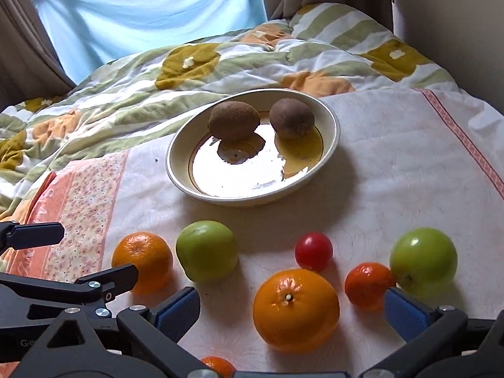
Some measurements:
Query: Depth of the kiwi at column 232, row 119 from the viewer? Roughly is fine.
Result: 341 mm
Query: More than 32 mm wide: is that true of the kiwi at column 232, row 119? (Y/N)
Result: Y
